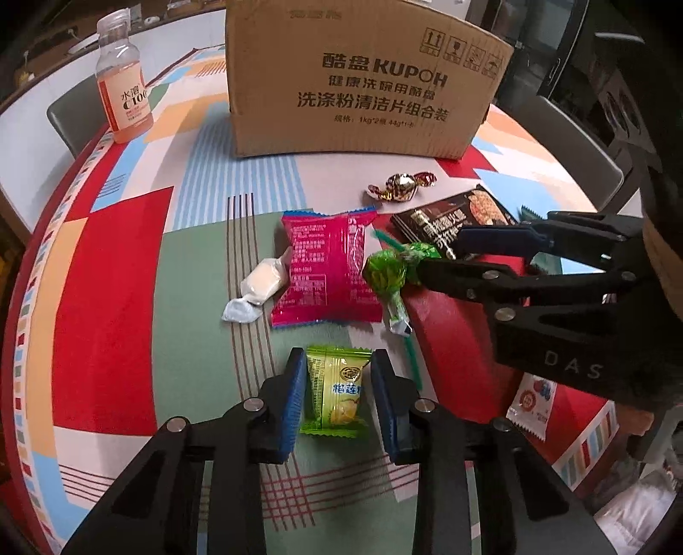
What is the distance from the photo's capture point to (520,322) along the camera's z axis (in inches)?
2.53

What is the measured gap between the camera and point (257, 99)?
14.9 centimetres

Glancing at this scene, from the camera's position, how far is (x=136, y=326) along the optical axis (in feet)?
0.396

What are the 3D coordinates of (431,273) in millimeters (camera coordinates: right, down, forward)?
(47, -8, 127)

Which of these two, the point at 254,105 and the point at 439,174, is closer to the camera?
the point at 254,105

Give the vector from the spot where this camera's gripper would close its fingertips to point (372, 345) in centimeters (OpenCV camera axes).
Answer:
(1.8, -0.6, 0.6)

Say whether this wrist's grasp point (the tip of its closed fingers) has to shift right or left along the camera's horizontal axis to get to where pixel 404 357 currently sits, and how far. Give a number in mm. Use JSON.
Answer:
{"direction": "right", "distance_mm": 35}

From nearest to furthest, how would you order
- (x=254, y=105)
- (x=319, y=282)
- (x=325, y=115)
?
1. (x=319, y=282)
2. (x=254, y=105)
3. (x=325, y=115)

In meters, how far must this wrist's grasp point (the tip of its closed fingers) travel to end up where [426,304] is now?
0.063

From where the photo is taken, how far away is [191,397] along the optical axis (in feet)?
0.359

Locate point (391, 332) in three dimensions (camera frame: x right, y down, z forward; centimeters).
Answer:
(2.9, 2.3, 14.1)

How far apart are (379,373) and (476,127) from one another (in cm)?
25.1

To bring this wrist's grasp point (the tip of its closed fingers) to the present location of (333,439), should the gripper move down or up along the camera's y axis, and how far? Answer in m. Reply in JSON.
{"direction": "down", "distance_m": 0.036}

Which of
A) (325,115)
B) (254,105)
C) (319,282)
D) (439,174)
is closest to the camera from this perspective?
(319,282)

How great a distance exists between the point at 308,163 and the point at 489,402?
22.3 centimetres

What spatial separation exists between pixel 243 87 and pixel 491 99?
217 mm

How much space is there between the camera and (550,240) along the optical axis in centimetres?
10.7

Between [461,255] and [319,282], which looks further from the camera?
[461,255]

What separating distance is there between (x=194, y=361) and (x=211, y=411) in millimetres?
28

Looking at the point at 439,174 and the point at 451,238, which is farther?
the point at 439,174

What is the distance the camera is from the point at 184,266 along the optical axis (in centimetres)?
14.4

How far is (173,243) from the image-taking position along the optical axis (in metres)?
0.151

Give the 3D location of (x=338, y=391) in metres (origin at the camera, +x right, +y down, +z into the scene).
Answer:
(0.000, 0.045, 0.110)

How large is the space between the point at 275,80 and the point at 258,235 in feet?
0.379

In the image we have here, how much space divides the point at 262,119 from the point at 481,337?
22.1 cm

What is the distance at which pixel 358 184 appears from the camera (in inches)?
7.80

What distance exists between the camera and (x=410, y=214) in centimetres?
16.9
